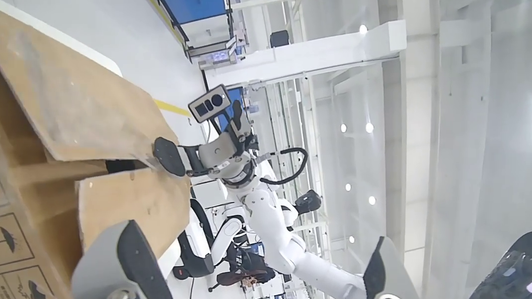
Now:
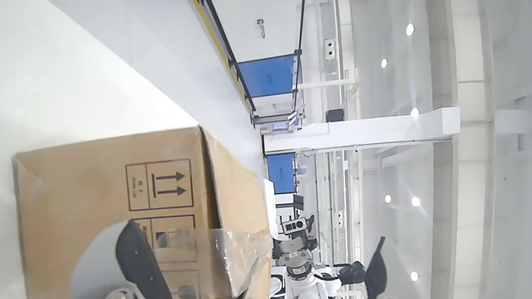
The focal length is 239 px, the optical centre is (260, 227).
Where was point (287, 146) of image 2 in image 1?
[233, 81]
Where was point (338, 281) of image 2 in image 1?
[294, 210]
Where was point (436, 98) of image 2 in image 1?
[383, 11]
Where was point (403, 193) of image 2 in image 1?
[357, 120]
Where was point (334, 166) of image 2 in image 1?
[286, 99]
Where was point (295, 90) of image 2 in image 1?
[229, 10]
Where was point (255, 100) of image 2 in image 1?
[185, 27]
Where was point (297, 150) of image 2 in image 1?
[244, 84]
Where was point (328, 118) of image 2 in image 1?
[272, 43]
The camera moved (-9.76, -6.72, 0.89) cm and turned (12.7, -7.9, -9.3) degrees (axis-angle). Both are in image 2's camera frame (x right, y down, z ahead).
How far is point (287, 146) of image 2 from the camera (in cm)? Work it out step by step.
Same point in image 1: (233, 81)
Lens distortion: small
Corrected for the turn = (233, 81) rotated by (-12.7, 7.9, 9.3) degrees = (285, 146)
Parallax in x = 285 - 287 = -2 px, too small to triangulate
Depth by eye ≈ 682.4 cm
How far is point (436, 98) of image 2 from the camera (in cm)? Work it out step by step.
Same point in image 1: (383, 11)
Lens distortion: too large to triangulate
Depth by eye ≈ 627.2 cm
